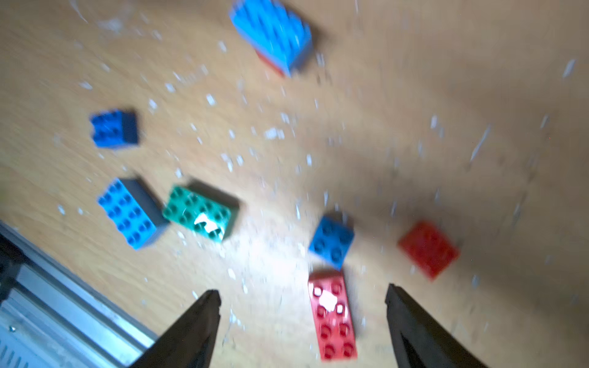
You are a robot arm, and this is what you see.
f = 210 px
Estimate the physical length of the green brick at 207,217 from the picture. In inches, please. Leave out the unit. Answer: 2.6
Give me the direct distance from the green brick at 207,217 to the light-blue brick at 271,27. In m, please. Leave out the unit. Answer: 0.162
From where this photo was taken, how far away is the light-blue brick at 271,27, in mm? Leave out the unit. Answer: 167
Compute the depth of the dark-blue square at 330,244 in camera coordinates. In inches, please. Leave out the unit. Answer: 7.0
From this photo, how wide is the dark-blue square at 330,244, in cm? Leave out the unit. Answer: 3.1
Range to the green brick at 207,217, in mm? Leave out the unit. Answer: 191
